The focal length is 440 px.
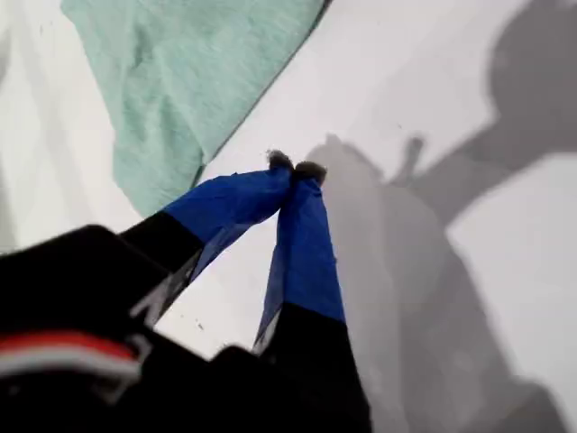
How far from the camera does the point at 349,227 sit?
186 mm

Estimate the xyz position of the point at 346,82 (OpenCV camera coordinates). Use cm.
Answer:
(2.3, -5.0, 16.6)

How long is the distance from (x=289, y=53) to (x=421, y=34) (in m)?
0.051

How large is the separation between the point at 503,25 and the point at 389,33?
35 mm

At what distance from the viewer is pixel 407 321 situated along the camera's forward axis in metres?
0.182

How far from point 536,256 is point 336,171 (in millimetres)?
77

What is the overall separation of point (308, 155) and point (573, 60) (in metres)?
0.095

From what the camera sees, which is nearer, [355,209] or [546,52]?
[546,52]

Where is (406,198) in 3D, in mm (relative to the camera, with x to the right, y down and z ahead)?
(45, -7, 167)

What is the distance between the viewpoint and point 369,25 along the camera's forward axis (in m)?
0.154

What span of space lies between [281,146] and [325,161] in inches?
0.88

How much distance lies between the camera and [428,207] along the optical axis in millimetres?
163

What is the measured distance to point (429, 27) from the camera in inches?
5.61

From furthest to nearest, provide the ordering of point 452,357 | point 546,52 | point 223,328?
point 223,328
point 452,357
point 546,52

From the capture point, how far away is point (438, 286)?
0.169m

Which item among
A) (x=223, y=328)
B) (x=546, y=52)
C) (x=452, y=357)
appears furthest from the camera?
(x=223, y=328)

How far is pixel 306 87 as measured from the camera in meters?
0.177

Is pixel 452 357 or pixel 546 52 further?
pixel 452 357

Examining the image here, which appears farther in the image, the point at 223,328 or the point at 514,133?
the point at 223,328

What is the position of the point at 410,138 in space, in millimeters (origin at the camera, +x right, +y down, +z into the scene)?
(45, -28, 158)

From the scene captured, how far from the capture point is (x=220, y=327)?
0.851 feet

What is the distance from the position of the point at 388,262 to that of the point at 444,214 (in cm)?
3.2

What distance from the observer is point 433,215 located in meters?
0.163
